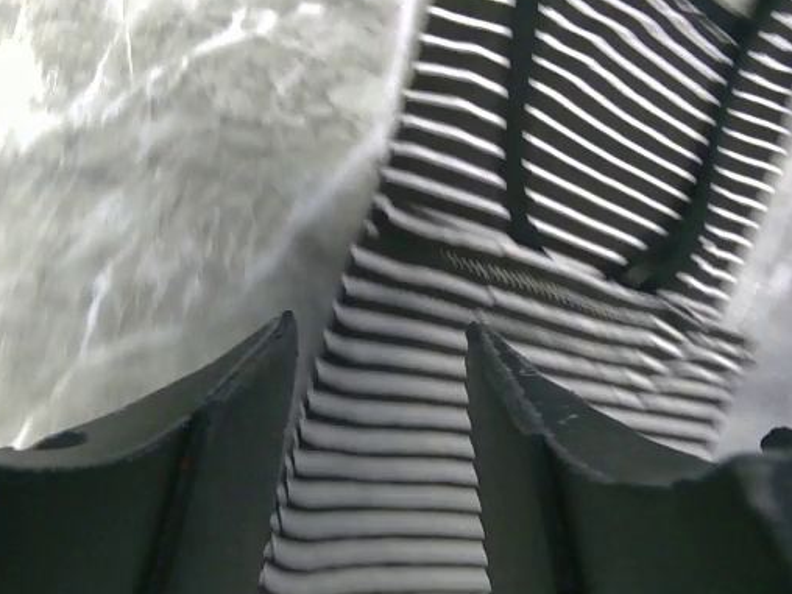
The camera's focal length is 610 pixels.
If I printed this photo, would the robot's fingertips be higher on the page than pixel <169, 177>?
No.
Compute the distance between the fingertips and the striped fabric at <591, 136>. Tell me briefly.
Approximately 14.8 centimeters.
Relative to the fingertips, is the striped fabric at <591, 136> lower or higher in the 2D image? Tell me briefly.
The striped fabric at <591, 136> is higher in the 2D image.
